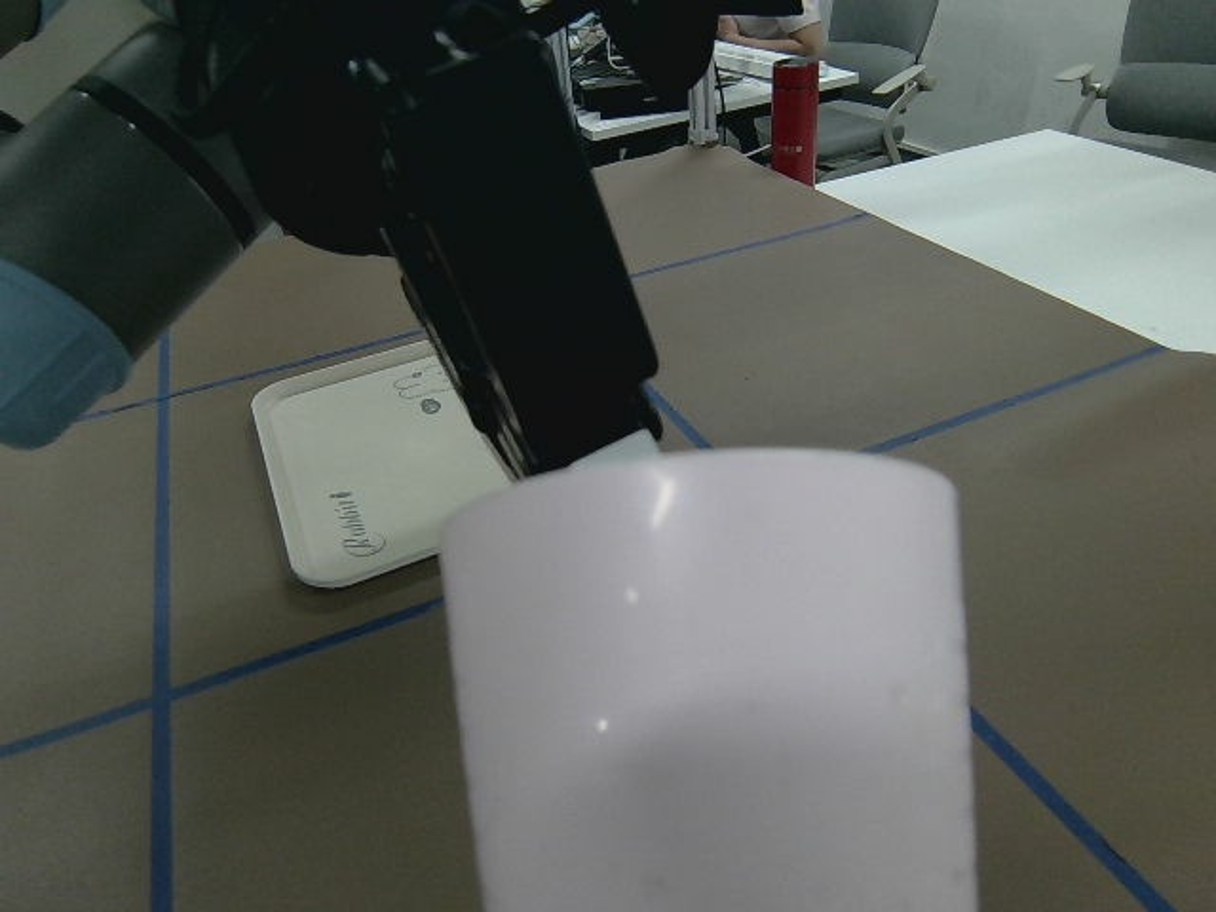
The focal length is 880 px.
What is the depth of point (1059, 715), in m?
0.45
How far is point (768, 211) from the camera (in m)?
1.09
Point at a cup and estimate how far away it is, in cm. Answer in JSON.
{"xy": [787, 779], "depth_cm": 14.1}
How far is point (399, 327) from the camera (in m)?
0.91
